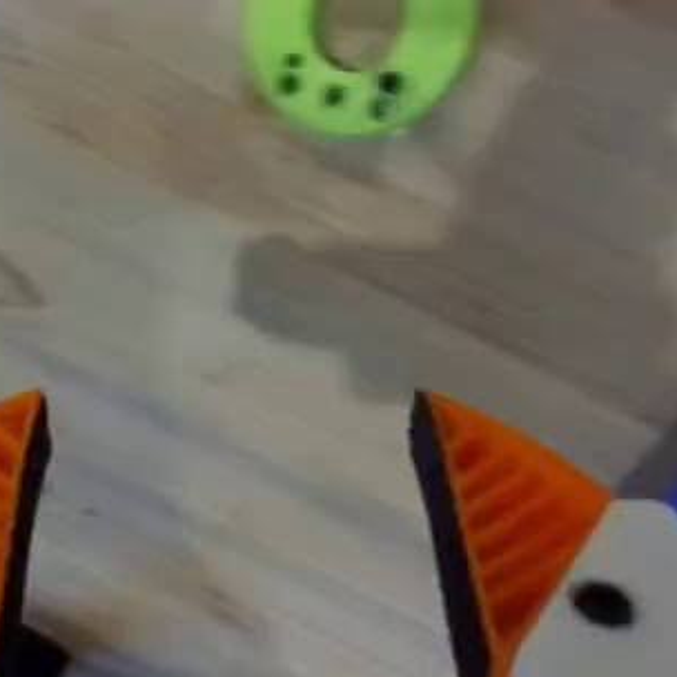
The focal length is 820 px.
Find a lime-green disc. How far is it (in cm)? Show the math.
Location: (339, 101)
Edges: (250, 67), (464, 67)
Apparent span = 464 - 250 = 214 px
Actual span ≈ 8.2 cm
Distance from the camera = focal length * actual span / apparent span = 820 * 8.2 / 214 = 31.4 cm
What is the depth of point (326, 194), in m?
0.355
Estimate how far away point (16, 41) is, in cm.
36.4
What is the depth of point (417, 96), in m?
0.314
